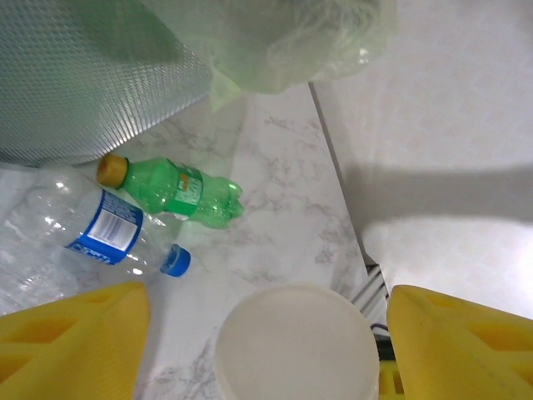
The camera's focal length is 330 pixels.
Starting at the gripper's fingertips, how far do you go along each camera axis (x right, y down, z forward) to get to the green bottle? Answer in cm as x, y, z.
(-10.2, -4.3, 22.3)
